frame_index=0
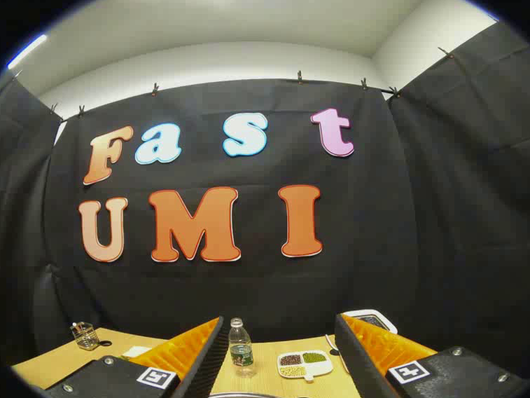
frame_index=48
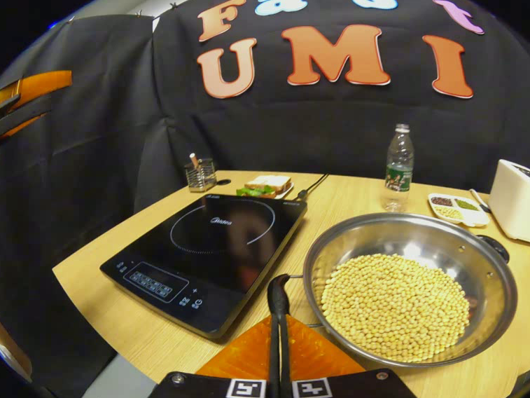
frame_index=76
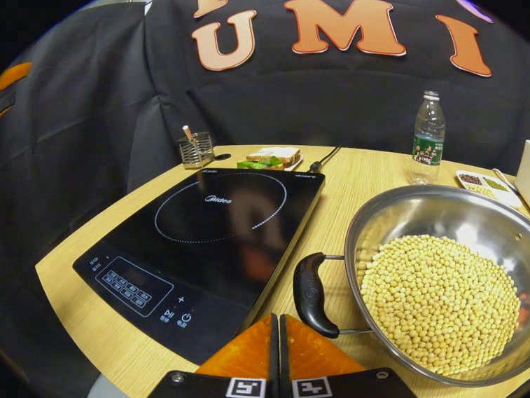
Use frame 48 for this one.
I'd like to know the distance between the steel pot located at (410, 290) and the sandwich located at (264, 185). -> 434 mm
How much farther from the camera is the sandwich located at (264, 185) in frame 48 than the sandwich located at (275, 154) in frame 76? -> 78 mm
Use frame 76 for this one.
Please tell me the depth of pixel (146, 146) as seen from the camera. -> 870 mm
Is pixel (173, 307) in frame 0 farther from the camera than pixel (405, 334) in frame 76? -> yes
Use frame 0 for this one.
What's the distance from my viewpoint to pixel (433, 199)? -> 755 mm
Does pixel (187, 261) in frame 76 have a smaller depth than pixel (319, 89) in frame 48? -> yes
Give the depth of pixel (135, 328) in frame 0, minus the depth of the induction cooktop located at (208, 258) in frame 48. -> 388 mm
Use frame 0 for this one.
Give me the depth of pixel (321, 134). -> 945 mm
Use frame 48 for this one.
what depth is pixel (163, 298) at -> 227 mm
